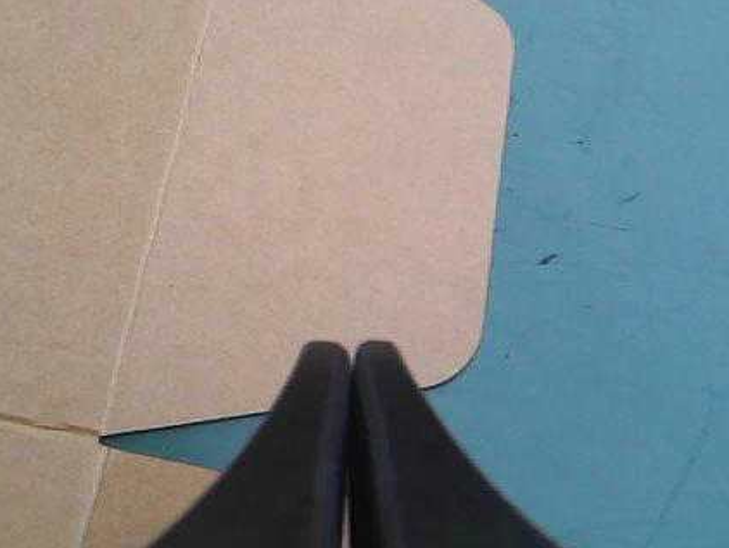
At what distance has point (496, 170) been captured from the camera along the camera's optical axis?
260 millimetres

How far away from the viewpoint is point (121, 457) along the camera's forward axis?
23.1cm

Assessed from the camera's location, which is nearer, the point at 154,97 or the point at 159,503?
the point at 159,503

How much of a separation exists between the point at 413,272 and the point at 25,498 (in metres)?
0.119

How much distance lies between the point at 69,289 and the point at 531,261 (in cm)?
13.3

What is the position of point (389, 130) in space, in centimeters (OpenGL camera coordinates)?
(0.8, 4.5, -26.5)

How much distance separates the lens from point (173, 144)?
26.3cm

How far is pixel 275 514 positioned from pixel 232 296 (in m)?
0.170

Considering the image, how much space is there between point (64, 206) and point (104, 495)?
0.085 m

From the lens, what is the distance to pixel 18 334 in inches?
9.51

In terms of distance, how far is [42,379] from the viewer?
0.778 feet

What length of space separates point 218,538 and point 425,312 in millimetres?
173

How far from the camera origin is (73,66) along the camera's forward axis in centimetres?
27.2

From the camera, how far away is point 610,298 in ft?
0.810

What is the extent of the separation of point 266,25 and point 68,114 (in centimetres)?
7.1

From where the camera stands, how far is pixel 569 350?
242 mm

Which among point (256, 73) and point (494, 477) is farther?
point (256, 73)

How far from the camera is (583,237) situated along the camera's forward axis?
253 millimetres

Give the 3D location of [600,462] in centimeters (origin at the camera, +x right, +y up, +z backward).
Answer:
(6.1, -4.8, -23.2)

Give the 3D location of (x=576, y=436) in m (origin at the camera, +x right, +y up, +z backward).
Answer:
(0.056, -0.042, -0.234)

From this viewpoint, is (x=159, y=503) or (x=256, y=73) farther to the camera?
(x=256, y=73)
